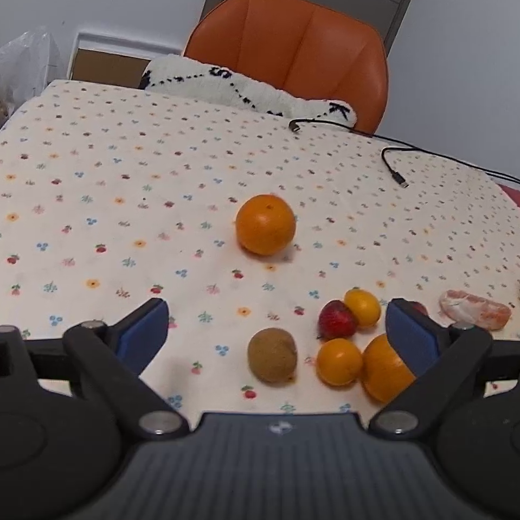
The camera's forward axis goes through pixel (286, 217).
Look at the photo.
In cm, what is the displacement from the camera's optical center to the small round brown longan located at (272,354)? Use the axes x right, y up, z backward.
(-0.4, -7.2, -19.0)

